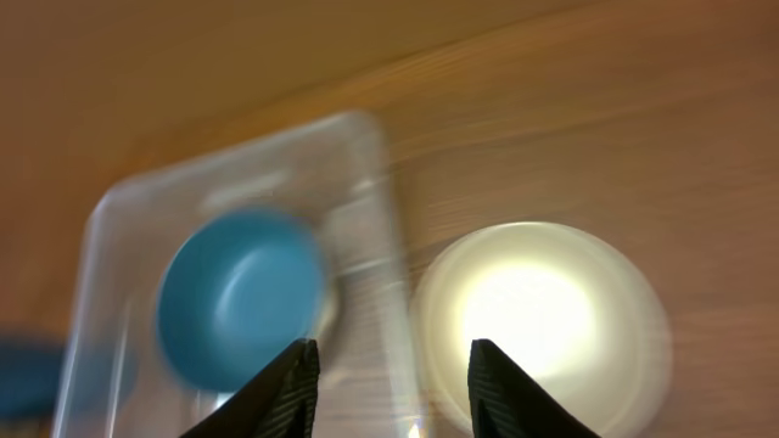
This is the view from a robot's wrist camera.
Prompt: Which side of the image centre is crowded by the blue bowl near (241, 292), left or right? Return JSON.
Response: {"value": "left"}

Prompt: Is the blue bowl near (241, 292) neither left of the centre nor in the exact middle of the photo? Return JSON.
Response: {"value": "no"}

